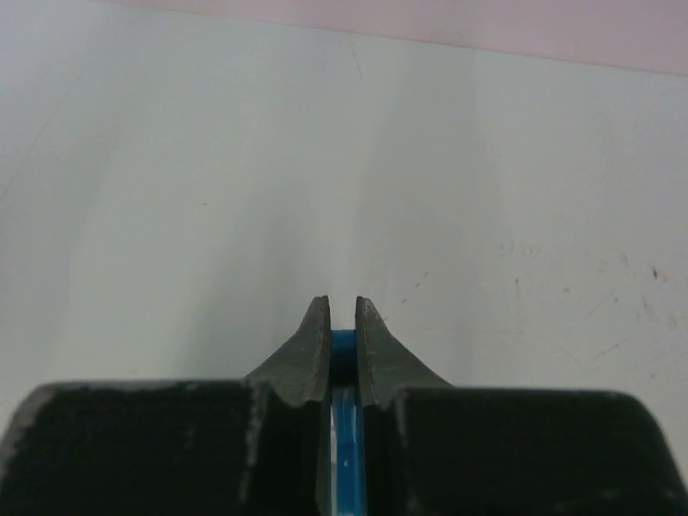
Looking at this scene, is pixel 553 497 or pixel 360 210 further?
pixel 360 210

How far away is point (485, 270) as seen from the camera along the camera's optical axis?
0.995 ft

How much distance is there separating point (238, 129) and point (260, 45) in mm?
119

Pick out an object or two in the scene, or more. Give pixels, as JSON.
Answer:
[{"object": "thin blue tool handle", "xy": [343, 360]}]

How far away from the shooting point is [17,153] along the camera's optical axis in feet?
1.12

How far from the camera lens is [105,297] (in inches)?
11.13

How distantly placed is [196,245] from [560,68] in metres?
0.40

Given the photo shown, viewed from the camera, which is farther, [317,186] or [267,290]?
[317,186]

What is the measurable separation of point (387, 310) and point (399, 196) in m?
0.10

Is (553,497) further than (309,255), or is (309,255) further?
(309,255)

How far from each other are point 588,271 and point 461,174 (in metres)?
0.12

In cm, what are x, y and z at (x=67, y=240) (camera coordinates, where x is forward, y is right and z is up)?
(30.3, -20.4, 1.6)

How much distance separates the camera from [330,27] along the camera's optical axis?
435 mm

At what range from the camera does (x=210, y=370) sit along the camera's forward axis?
26.1cm

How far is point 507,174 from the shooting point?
349 millimetres

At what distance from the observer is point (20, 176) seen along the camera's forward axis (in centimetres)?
33.0

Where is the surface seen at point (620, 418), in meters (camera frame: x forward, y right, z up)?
(0.034, 0.022, -0.013)

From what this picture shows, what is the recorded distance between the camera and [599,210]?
335 mm
